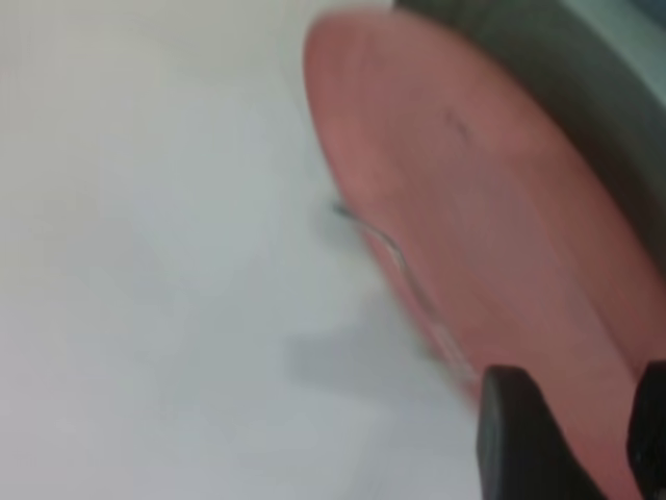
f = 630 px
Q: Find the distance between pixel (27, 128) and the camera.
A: In this image, the depth of pixel (27, 128) is roughly 32.3 cm.
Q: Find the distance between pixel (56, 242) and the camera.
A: In this image, the depth of pixel (56, 242) is roughly 32.7 cm.
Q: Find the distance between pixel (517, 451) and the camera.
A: In this image, the depth of pixel (517, 451) is roughly 9.4 cm.
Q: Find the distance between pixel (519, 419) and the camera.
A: In this image, the depth of pixel (519, 419) is roughly 10.2 cm.
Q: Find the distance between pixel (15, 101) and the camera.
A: In this image, the depth of pixel (15, 101) is roughly 32.2 cm.
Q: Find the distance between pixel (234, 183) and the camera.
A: In this image, the depth of pixel (234, 183) is roughly 33.1 cm.
